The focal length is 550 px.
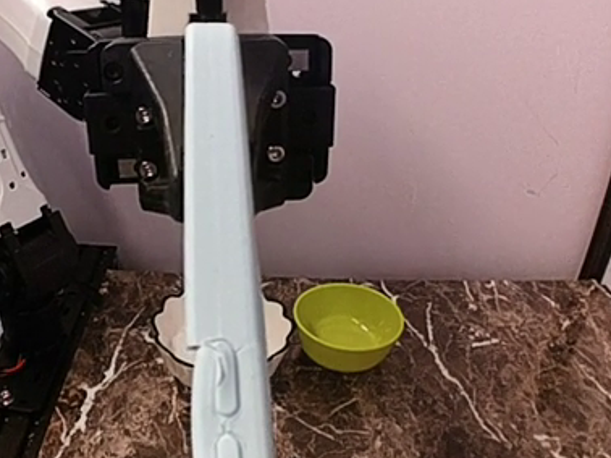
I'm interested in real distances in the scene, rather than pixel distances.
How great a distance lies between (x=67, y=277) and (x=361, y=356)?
0.286 metres

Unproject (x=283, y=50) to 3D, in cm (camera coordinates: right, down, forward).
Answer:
(-0.7, -6.5, 19.5)

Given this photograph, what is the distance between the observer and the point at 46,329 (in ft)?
1.612

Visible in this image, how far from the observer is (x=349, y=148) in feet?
2.262

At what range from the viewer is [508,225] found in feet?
2.508

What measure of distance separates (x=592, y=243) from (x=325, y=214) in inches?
16.98

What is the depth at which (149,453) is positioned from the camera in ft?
1.414

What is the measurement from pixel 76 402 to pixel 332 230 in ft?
1.308

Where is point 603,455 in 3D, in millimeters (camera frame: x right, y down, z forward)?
(300, 220, 466)

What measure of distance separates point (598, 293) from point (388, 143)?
0.383 metres

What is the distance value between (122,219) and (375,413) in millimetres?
413

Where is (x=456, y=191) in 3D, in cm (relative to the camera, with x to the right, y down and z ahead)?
(20.5, -4.9, 73.3)

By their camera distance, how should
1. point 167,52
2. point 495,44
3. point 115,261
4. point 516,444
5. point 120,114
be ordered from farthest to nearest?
1. point 115,261
2. point 495,44
3. point 516,444
4. point 120,114
5. point 167,52

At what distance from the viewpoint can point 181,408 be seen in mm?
484

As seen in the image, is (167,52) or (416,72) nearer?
(167,52)

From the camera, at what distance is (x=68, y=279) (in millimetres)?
480

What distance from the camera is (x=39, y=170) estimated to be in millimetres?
667

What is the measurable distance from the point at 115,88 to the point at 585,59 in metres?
0.678

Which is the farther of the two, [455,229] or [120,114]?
[455,229]

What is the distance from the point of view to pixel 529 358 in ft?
1.954

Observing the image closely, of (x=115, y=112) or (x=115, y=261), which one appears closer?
(x=115, y=112)

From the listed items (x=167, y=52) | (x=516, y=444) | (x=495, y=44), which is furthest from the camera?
(x=495, y=44)

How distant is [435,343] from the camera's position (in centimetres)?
60.8
